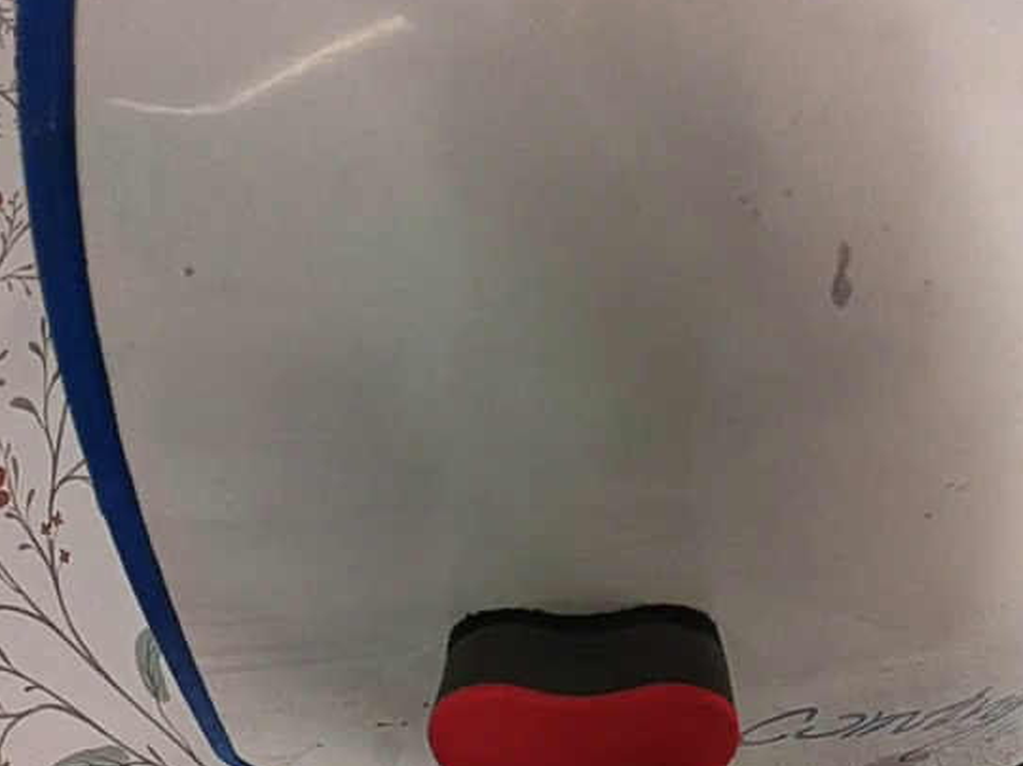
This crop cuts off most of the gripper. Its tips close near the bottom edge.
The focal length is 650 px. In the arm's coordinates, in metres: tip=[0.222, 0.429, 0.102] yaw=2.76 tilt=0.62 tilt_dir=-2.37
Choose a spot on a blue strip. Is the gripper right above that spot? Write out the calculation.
Blue strip: at (46, 152)
Going straight down, the gripper lands at: (587, 756)
Offset right in the picture: about -0.059 m
Offset up in the picture: about 0.068 m
Picture right, in the arm's axes = (cos(yaw), sin(yaw)) = (cos(2.76), sin(2.76)) = (-0.928, 0.372)
Picture up, in the arm's axes = (-sin(yaw), cos(yaw)) = (-0.372, -0.928)
Move = offset right * picture right + offset up * picture up = -0.059 * (-0.928, 0.372) + 0.068 * (-0.372, -0.928) = (0.029, -0.085) m
New position = tip + move = (0.222, 0.429) + (0.029, -0.085) = (0.251, 0.344) m
Length of the move = sqrt(0.029^2 + (-0.085)^2) = 0.090 m
Lined up (within 0.02 m)? 0.090 >= 0.02, so no
